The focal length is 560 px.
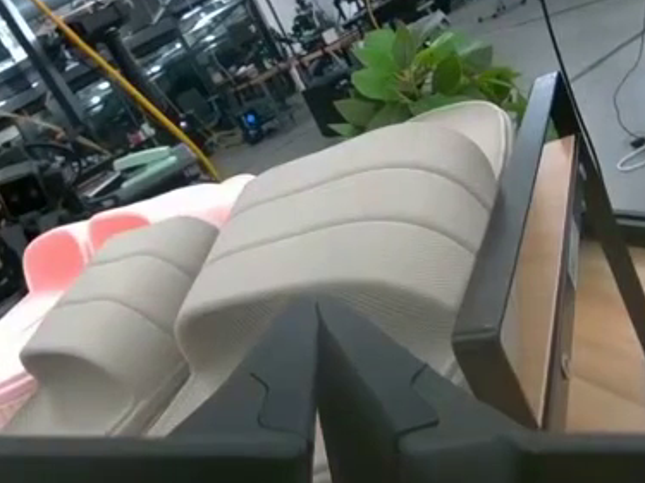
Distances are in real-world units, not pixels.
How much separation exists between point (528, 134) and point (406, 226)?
86 mm

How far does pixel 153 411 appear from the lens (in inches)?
7.47

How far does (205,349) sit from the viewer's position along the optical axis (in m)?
0.180

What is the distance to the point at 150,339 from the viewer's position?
0.198m

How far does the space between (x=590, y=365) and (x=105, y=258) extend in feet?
0.958

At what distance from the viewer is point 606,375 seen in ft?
1.136

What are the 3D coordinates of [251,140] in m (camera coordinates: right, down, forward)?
(-0.758, -1.080, 5.847)

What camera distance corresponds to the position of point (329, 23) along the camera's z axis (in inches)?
210.65

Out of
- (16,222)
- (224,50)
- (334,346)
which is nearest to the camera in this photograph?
(334,346)

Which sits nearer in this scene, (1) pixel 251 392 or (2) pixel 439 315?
(1) pixel 251 392

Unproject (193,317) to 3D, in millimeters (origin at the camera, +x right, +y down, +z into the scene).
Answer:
(-41, 24, 176)

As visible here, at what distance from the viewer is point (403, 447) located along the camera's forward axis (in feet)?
0.208

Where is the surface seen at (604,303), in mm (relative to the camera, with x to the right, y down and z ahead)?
(191, 42, 401)

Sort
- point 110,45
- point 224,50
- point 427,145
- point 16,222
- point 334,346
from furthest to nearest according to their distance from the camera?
point 224,50, point 110,45, point 16,222, point 427,145, point 334,346

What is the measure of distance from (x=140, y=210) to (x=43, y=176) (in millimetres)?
302

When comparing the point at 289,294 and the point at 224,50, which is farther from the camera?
the point at 224,50

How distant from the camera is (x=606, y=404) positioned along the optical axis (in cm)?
32.8

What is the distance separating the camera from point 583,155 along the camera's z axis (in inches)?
10.64

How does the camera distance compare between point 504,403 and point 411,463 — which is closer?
point 411,463

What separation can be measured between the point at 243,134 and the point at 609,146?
3883 mm

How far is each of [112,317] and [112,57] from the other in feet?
4.467

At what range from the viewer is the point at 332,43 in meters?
5.369

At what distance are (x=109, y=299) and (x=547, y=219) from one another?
16.8cm
